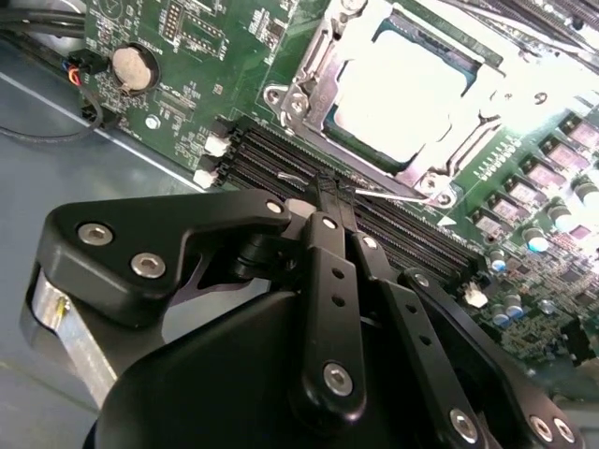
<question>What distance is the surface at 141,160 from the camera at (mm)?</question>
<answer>It's 199 millimetres away.</answer>
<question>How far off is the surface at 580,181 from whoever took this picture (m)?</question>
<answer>About 0.156 metres from the camera.</answer>
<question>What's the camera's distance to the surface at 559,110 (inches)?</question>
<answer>It's 5.7 inches away.</answer>
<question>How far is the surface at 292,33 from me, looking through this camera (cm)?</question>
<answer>15.4 centimetres, roughly.</answer>
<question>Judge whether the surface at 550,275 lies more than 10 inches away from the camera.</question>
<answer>No</answer>
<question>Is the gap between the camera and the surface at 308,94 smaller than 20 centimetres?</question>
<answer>Yes</answer>
